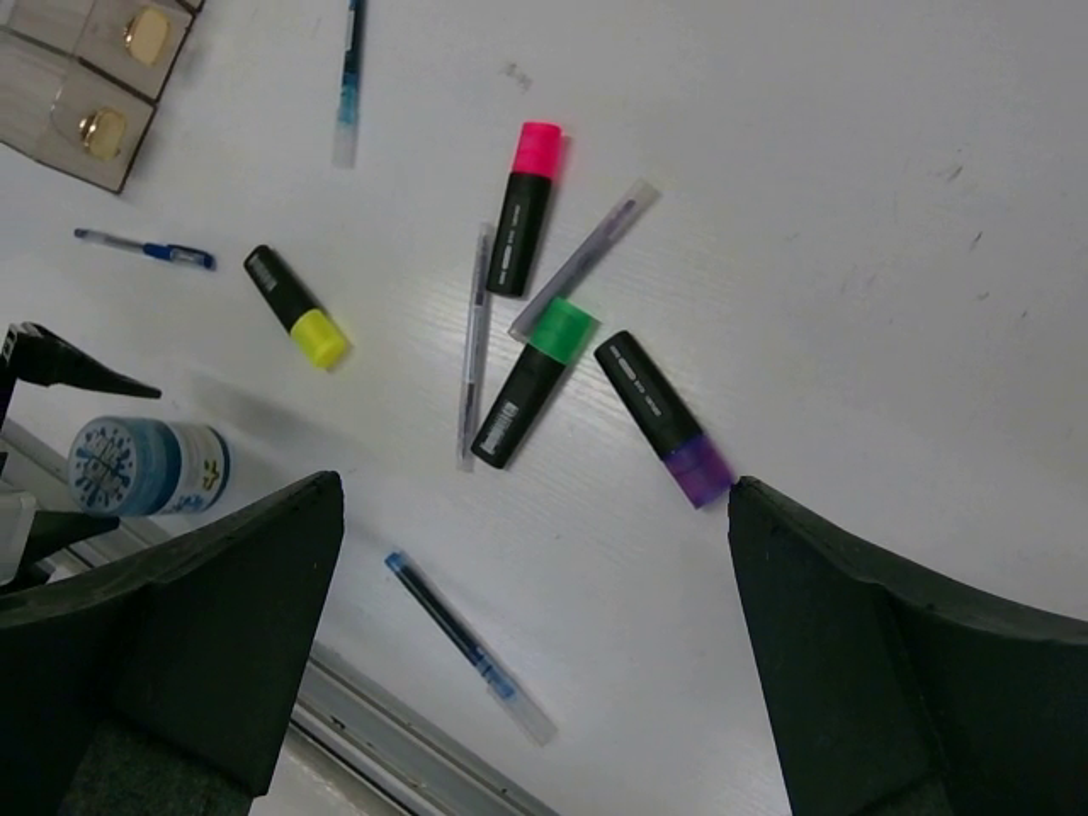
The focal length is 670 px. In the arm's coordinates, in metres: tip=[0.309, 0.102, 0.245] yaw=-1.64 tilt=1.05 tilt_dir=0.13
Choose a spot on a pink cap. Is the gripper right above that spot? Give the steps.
Pink cap: pixel (538, 153)
Where the gripper would land: (684, 497)
Gap right in the picture ≈ -0.080 m
Gap up in the picture ≈ 0.202 m
Picture right, in the arm's axes = (cos(yaw), sin(yaw)) = (cos(-1.64), sin(-1.64)) = (-0.069, -0.998)
Picture up, in the arm's axes = (-sin(yaw), cos(yaw)) = (0.998, -0.069)
Move = gap right × picture right + gap up × picture up = -0.080 × (-0.069, -0.998) + 0.202 × (0.998, -0.069) = (0.207, 0.066) m
New position = tip + move = (0.309, 0.102) + (0.207, 0.066) = (0.516, 0.168) m
Distance to move = √(0.207² + 0.066²) = 0.217 m
Lined up (within 0.02 m)? 0.217 ≥ 0.02, so no
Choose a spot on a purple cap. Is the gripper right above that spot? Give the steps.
Purple cap: pixel (697, 466)
Where the gripper would land: (684, 497)
Gap right in the picture ≈ 0.008 m
Gap up in the picture ≈ 0.016 m
Picture right, in the arm's axes = (cos(yaw), sin(yaw)) = (cos(-1.64), sin(-1.64)) = (-0.069, -0.998)
Picture up, in the arm's axes = (-sin(yaw), cos(yaw)) = (0.998, -0.069)
Move = gap right × picture right + gap up × picture up = 0.008 × (-0.069, -0.998) + 0.016 × (0.998, -0.069) = (0.015, -0.009) m
New position = tip + move = (0.309, 0.102) + (0.015, -0.009) = (0.324, 0.093) m
Distance to move = √(0.015² + (-0.009)²) = 0.017 m
Lined up (within 0.02 m)? 0.017 < 0.02, so yes
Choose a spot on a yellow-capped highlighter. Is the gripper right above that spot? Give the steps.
Yellow-capped highlighter: pixel (296, 306)
Where the gripper would land: (684, 497)
Gap right in the picture ≈ -0.253 m
Gap up in the picture ≈ 0.125 m
Picture right, in the arm's axes = (cos(yaw), sin(yaw)) = (cos(-1.64), sin(-1.64)) = (-0.069, -0.998)
Picture up, in the arm's axes = (-sin(yaw), cos(yaw)) = (0.998, -0.069)
Move = gap right × picture right + gap up × picture up = -0.253 × (-0.069, -0.998) + 0.125 × (0.998, -0.069) = (0.142, 0.244) m
New position = tip + move = (0.309, 0.102) + (0.142, 0.244) = (0.451, 0.346) m
Distance to move = √(0.142² + 0.244²) = 0.282 m
Lined up (within 0.02 m)? 0.282 ≥ 0.02, so no
